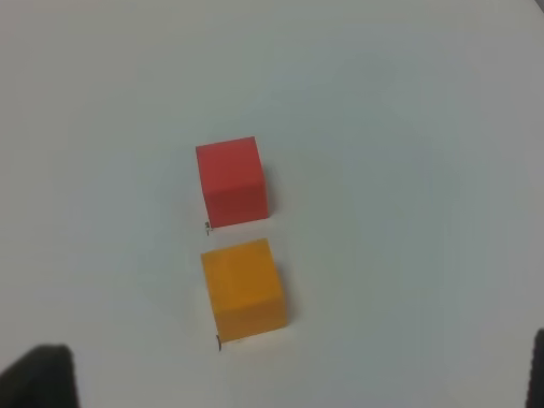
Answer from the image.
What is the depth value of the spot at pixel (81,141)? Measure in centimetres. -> It's roughly 51.2 centimetres from the lens.
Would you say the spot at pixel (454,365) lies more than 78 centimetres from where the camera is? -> nope
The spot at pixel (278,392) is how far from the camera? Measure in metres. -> 0.377 metres from the camera.
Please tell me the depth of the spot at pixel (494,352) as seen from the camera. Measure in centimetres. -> 38.7 centimetres.
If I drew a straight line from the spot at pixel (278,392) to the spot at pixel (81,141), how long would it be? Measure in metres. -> Approximately 0.257 metres.
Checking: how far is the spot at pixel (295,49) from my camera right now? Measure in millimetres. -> Depth: 574 millimetres.
